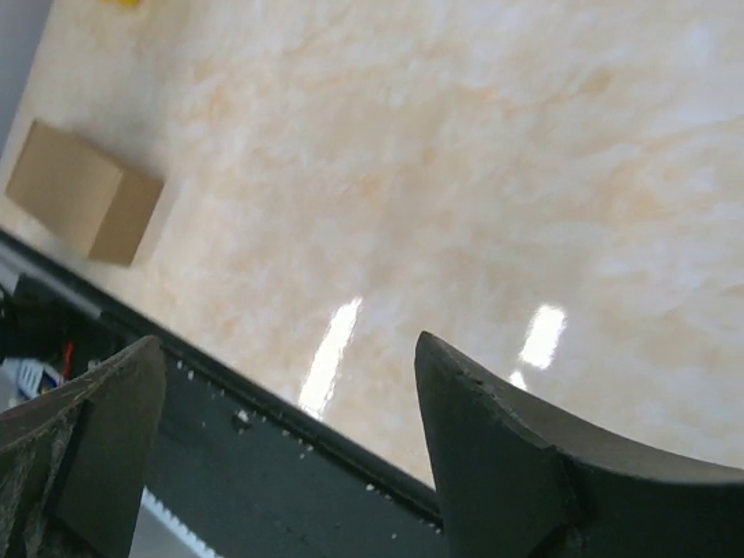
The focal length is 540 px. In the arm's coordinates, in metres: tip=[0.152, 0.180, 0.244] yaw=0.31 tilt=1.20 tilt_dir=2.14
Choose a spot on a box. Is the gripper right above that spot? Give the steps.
Box: pixel (98, 202)
Spot straight below the gripper: (490, 381)
Gap right in the picture ≈ -0.331 m
Gap up in the picture ≈ 0.168 m
Picture right, in the arm's axes = (cos(yaw), sin(yaw)) = (cos(0.31), sin(0.31)) = (0.952, 0.305)
Picture up, in the arm's axes = (-sin(yaw), cos(yaw)) = (-0.305, 0.952)
Move = gap right × picture right + gap up × picture up = -0.331 × (0.952, 0.305) + 0.168 × (-0.305, 0.952) = (-0.366, 0.059) m
Goal = tip + move = (0.152, 0.180) + (-0.366, 0.059) = (-0.214, 0.239) m
Distance to move = √((-0.366)² + 0.059²) = 0.371 m
Lined up (within 0.02 m)? 0.371 ≥ 0.02, so no
